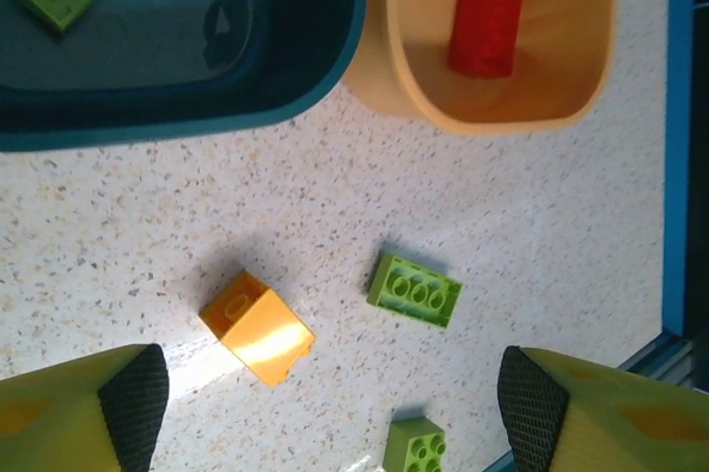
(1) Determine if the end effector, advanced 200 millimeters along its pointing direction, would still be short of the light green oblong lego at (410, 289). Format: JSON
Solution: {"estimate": false}
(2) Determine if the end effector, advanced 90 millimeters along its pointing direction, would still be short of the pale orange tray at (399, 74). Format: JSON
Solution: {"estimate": true}
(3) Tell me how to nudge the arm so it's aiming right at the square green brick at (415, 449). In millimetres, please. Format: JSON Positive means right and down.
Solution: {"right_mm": 51, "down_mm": 194}
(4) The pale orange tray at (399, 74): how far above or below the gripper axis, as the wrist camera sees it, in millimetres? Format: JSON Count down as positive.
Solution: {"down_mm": -32}
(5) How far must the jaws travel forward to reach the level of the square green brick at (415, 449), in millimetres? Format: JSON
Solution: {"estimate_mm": 117}
